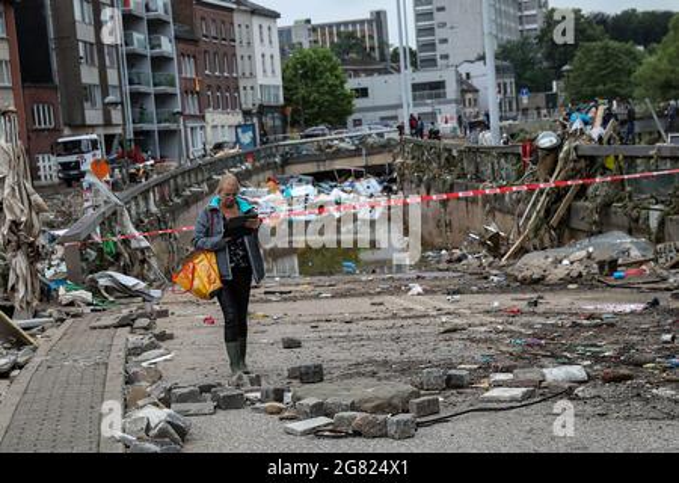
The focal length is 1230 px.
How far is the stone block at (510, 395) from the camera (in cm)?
859.4
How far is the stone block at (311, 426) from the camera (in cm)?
799.6
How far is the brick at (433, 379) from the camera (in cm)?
921.9
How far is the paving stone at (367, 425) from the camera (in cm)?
774.2
